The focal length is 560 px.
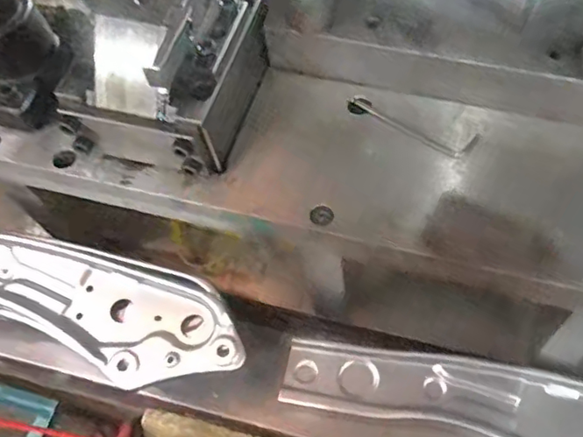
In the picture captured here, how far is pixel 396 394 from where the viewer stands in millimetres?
574

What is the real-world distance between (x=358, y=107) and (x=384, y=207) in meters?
0.103

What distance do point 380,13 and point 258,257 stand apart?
0.285 meters

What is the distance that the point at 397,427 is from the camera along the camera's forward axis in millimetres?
569

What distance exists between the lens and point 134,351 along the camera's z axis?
0.553 m

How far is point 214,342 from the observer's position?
21.52 inches

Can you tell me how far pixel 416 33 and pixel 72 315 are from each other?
431 millimetres

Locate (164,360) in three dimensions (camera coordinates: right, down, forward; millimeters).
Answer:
(-121, 141, 545)

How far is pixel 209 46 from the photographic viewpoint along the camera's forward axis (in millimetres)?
472

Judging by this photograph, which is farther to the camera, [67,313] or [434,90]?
[67,313]

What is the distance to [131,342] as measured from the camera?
1.857 ft

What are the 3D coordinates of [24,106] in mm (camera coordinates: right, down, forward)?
(-235, -95, 552)

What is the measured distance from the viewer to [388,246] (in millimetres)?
459

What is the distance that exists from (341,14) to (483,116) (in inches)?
5.99

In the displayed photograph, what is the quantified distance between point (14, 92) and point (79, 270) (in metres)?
0.176

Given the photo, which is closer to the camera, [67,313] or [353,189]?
[353,189]

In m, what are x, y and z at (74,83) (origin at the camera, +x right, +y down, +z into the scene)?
(-0.171, -0.104, 0.494)

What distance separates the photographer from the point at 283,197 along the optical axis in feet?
1.622

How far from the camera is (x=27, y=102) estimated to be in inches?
21.71

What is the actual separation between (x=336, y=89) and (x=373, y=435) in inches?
14.07

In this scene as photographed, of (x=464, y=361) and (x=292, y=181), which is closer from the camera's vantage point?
(x=292, y=181)
